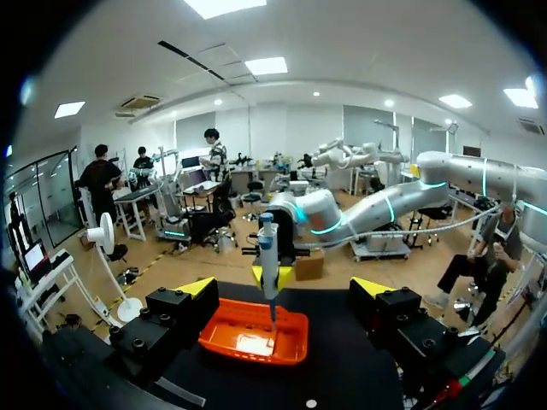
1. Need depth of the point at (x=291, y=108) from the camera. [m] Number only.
4.34
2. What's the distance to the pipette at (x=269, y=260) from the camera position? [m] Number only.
0.25
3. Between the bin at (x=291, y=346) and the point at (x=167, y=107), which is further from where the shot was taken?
point at (x=167, y=107)
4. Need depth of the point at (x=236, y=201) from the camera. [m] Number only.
3.67
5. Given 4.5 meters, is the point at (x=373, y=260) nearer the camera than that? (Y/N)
Y
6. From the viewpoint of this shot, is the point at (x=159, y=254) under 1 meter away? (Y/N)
N
